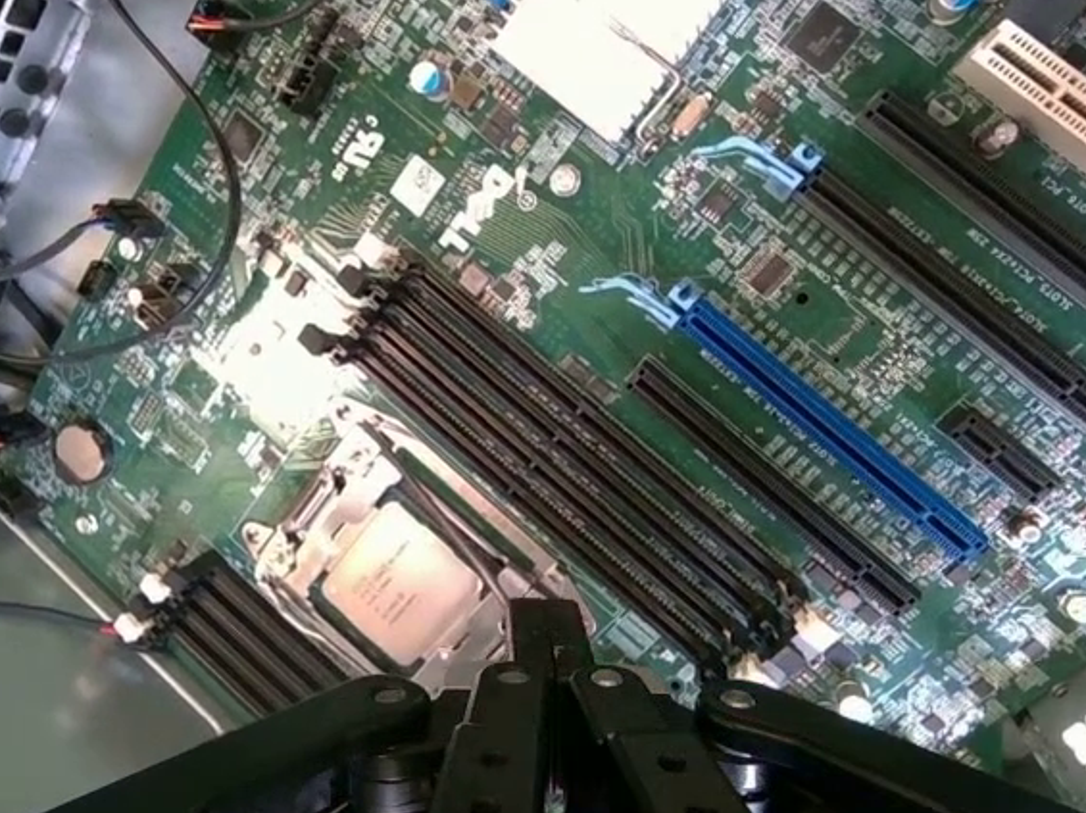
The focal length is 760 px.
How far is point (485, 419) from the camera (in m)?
0.213
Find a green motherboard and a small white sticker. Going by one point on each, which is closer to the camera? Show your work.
Green motherboard: pixel (210, 418), depth ≈ 24.6 cm
Small white sticker: pixel (419, 181), depth ≈ 20.9 cm
Comparison: 20.9 < 24.6
Answer: small white sticker
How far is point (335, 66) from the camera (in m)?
0.209
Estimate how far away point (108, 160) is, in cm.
25.5
